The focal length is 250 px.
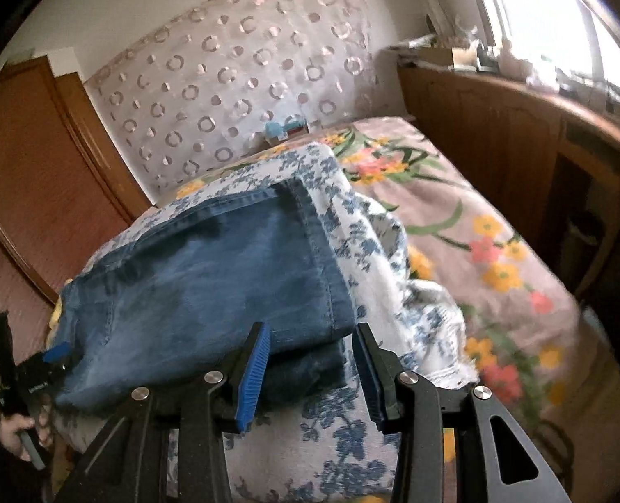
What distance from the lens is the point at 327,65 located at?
1.559 metres

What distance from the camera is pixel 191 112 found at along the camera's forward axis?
1.696m

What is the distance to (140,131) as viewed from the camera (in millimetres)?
1686

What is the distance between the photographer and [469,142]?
1.122m

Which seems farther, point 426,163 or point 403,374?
point 426,163

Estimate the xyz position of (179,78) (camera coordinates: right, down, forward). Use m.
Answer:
(-1.038, -1.419, 1.478)

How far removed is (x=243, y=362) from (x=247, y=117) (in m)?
2.129

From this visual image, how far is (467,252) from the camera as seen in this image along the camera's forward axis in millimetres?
449

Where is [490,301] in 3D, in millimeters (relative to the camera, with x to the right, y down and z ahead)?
(323, 83, 359)

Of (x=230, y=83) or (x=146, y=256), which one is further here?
(x=230, y=83)

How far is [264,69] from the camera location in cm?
156.8

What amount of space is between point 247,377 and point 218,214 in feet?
0.756

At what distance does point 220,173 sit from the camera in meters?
1.303

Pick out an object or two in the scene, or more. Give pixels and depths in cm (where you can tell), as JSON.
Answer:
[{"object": "flowered cloth", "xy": [354, 438]}, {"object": "wooden door", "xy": [34, 192]}, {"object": "folded pants", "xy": [214, 291]}, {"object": "wooden cabinet", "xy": [497, 123], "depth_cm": 81.7}, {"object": "leg hems", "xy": [317, 254]}, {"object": "floral sheet", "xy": [497, 242], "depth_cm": 43.1}]

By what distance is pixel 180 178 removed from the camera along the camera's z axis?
206.6 cm

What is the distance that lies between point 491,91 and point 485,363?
45.47 inches

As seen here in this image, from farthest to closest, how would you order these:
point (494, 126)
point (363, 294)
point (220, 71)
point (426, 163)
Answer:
point (220, 71), point (494, 126), point (426, 163), point (363, 294)

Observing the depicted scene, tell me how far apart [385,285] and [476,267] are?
13.97 inches
